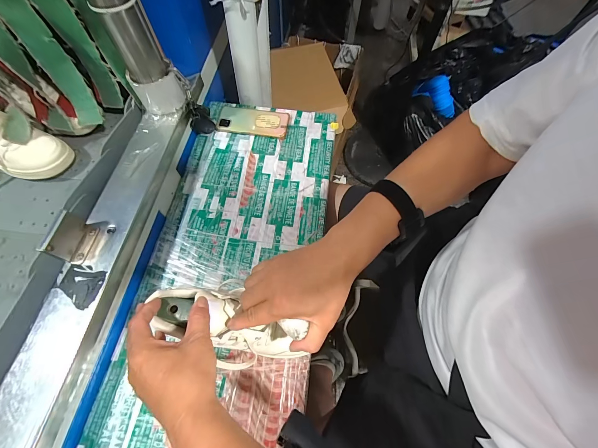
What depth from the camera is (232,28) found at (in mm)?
557

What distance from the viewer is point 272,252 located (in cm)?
52.0

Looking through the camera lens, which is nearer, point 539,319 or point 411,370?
point 539,319

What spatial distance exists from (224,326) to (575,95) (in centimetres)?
43.7

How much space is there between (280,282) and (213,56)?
637mm

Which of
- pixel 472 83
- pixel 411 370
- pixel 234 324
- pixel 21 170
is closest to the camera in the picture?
pixel 234 324

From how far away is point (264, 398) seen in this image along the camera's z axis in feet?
1.383

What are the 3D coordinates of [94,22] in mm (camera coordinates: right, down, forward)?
(-352, -347, 471)

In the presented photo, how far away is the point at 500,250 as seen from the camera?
0.296 meters

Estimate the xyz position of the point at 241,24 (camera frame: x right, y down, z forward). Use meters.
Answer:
(-0.116, -0.405, 0.555)

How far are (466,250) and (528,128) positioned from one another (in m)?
0.143

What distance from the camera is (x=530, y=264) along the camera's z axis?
0.876 ft

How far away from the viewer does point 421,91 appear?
1.194 metres

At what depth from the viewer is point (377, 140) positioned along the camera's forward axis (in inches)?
56.26

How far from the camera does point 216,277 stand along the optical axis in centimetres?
49.8

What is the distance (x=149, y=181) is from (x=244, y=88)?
35.1cm

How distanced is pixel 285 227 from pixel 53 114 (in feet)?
1.667

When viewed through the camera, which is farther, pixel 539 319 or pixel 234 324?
pixel 234 324

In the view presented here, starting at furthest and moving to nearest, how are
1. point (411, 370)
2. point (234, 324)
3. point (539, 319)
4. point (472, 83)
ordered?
point (472, 83) → point (411, 370) → point (234, 324) → point (539, 319)

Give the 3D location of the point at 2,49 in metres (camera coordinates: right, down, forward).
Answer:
(-0.480, -0.283, 0.444)

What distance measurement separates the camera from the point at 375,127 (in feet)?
4.678

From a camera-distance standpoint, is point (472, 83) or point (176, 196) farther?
point (472, 83)

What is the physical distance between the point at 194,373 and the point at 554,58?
0.466 meters
